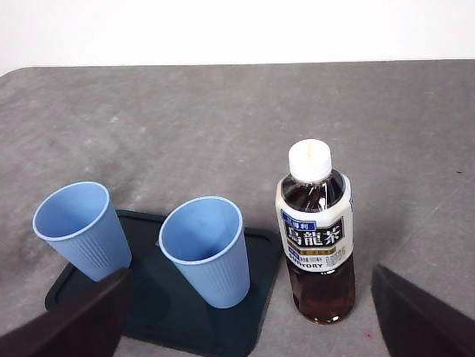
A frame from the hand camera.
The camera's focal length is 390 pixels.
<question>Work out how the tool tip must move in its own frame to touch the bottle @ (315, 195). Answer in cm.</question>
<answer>right by 4.6, down by 3.8 and forward by 15.9</answer>
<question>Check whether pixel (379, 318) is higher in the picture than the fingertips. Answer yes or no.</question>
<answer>no</answer>
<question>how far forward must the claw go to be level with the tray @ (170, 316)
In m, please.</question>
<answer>0.245</answer>
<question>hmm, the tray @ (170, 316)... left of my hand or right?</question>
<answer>left</answer>
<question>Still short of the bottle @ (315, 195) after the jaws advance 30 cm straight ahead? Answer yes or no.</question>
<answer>no</answer>
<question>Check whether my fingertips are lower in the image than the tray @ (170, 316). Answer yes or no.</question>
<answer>no</answer>
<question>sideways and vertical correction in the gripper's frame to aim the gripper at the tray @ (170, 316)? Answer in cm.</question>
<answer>left by 8.9 and down by 21.9</answer>
